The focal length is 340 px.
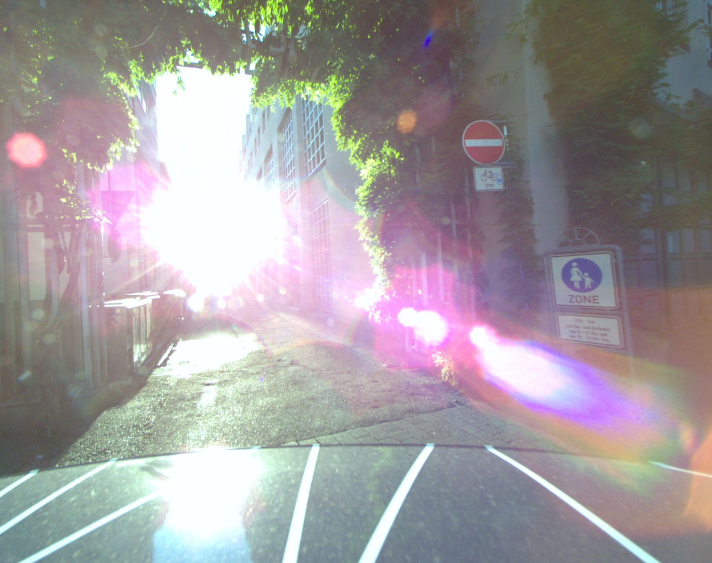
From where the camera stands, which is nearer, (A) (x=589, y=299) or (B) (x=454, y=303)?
(A) (x=589, y=299)

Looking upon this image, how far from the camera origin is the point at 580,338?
4.03 meters

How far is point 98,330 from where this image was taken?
3955 millimetres

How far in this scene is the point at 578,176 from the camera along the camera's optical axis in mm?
4937

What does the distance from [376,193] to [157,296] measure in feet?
32.3

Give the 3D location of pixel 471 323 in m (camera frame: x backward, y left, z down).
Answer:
(-5.53, -1.76, 0.65)

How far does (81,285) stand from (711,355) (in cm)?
1031

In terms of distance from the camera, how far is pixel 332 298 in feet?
38.1

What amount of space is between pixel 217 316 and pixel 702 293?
17.8 meters

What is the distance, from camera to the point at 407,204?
4915 mm

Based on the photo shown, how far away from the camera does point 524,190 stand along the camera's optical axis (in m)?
4.63

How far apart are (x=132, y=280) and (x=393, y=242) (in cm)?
845

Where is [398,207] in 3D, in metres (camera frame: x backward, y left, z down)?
(-4.94, -0.57, -1.06)

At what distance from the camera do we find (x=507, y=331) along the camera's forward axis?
16.4ft

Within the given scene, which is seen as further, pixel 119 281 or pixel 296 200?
pixel 296 200

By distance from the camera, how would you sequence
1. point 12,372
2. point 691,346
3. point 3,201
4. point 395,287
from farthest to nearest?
1. point 691,346
2. point 395,287
3. point 3,201
4. point 12,372

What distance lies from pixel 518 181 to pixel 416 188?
50.1 inches

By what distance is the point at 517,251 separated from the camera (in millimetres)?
4567

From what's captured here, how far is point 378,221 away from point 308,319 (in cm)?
906

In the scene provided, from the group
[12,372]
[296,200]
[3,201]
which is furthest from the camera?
[296,200]

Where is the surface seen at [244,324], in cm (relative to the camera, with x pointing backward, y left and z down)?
(-1339, 463, 175)

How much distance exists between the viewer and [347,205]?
10021 millimetres

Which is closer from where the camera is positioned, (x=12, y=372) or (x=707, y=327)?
(x=12, y=372)
